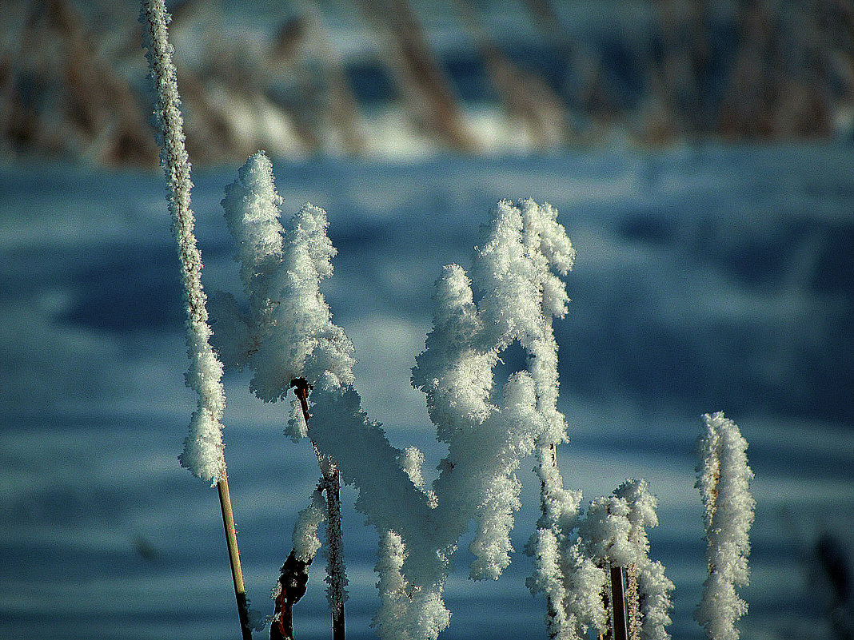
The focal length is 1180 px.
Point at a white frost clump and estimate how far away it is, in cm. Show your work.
Position in the image: (278, 290)
Edges: (258, 154), (299, 431)
Size in the image = sqrt((299 - 258)^2 + (431 - 154)^2) = 280 px
True size ≈ 8.5 cm
Depth = focal length * true size / size in the image = 1180 * 8.5 / 280 = 35.8 cm
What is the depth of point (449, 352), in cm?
34.8
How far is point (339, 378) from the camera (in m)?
0.360
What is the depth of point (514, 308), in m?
0.338
